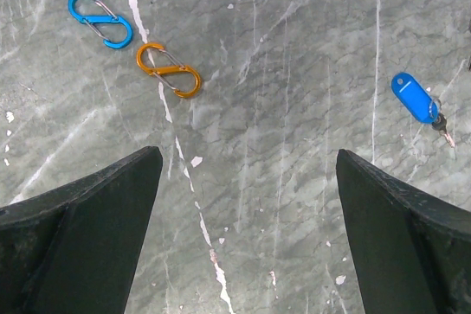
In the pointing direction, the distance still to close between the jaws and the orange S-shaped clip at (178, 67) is 10.3cm.
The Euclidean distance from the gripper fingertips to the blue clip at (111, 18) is 16.8cm.
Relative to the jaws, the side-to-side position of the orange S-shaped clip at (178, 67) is 6.3cm to the left.
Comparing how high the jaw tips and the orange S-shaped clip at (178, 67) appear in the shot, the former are lower.
